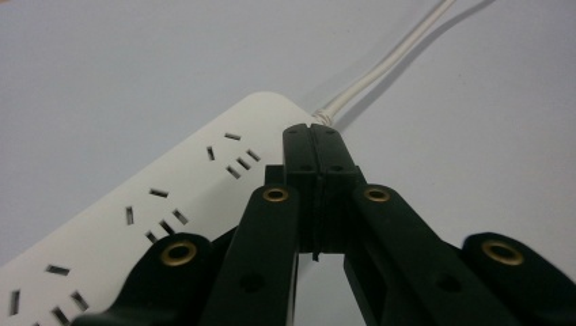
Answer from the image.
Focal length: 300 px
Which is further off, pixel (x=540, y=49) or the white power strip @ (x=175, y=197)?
Pixel (x=540, y=49) is further.

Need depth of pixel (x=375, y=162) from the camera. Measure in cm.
Its depth is about 18.8 centimeters.

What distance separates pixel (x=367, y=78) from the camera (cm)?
Pixel (x=367, y=78) sits about 19.9 centimeters away.

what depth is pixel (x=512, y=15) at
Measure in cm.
Its depth is about 31.9 centimeters.

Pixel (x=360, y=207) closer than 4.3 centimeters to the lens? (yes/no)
no

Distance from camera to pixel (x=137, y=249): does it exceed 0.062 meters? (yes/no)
yes

